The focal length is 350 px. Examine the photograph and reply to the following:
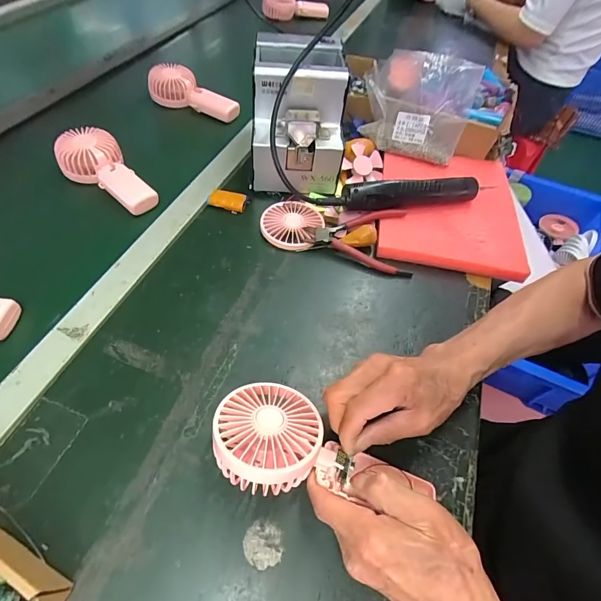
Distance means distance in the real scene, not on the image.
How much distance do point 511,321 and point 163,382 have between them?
0.350 meters

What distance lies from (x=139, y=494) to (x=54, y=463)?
0.080m

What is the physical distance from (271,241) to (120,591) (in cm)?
37.7

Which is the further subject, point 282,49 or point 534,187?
point 534,187

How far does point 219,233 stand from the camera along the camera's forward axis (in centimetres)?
47.7

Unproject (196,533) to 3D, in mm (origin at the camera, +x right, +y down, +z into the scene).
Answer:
(-84, 188, 281)

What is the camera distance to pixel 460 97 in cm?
55.4

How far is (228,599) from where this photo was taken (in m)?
0.259

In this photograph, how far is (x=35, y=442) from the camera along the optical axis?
30.3cm

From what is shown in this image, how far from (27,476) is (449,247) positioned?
0.514 m

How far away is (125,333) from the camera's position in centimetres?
37.6

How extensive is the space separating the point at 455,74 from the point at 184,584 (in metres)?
0.671

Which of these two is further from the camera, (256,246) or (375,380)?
(256,246)

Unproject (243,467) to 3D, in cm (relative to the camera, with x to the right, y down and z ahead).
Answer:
(-4.2, 12.1, 25.6)

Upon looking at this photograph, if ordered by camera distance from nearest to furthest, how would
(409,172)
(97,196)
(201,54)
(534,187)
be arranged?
1. (97,196)
2. (409,172)
3. (534,187)
4. (201,54)

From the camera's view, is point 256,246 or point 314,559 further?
point 256,246

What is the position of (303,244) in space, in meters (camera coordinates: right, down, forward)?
(0.004, -0.075, 0.466)

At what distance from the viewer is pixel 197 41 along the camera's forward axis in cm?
103.5

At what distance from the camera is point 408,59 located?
22.75 inches

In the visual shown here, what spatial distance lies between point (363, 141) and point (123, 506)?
0.562 metres

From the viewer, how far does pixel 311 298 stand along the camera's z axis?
43.1 centimetres

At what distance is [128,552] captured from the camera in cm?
26.7

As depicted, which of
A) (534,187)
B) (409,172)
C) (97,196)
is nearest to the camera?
(97,196)
